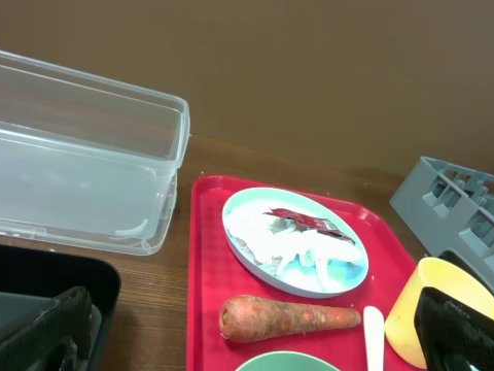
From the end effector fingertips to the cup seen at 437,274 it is 30.0 cm.
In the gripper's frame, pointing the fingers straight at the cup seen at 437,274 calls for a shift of 18.0 cm to the right and 15.1 cm down.
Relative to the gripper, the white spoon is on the right.
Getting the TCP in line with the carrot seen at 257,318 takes 0.1 cm to the right and 13.7 cm down.
